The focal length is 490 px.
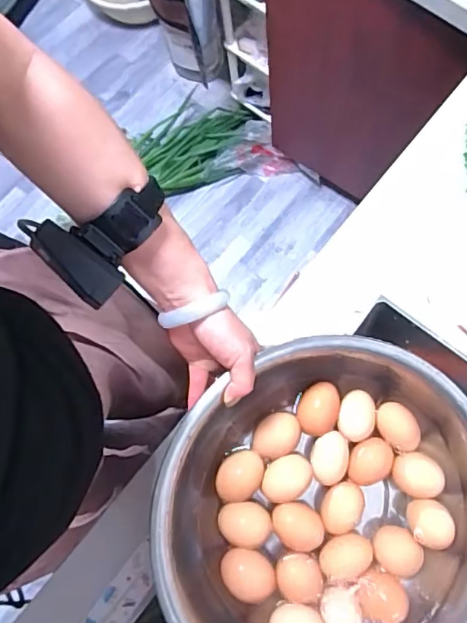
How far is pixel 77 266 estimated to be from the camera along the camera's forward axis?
380 millimetres

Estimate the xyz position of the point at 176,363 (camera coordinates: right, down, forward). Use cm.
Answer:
(-7.1, 6.9, 66.2)

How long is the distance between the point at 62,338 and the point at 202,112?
129.1 cm

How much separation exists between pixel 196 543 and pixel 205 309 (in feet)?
0.90

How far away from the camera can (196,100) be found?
1.54 meters

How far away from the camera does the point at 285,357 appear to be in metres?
0.47

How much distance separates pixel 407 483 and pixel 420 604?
11.5 cm

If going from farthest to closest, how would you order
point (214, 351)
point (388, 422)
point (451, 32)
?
point (451, 32)
point (388, 422)
point (214, 351)

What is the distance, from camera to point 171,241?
40.3 centimetres

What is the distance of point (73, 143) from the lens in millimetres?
339

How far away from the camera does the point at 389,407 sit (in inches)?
20.36

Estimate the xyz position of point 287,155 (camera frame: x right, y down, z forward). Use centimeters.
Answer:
(16.3, -46.2, 142.1)

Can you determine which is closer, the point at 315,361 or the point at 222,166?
the point at 315,361

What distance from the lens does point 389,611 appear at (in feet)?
1.53

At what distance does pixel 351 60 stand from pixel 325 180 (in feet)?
1.54

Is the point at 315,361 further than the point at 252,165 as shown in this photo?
No

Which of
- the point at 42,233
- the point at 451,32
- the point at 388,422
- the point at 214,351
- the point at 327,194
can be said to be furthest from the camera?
the point at 327,194

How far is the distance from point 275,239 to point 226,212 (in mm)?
186

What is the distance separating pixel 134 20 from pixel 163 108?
27.6 cm

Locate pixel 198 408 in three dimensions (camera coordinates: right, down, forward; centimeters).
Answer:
(-2.9, 8.7, 45.2)

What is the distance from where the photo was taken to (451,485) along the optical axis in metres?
0.51

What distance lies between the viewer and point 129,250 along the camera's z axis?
39.0 centimetres

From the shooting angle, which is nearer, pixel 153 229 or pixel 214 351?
pixel 153 229
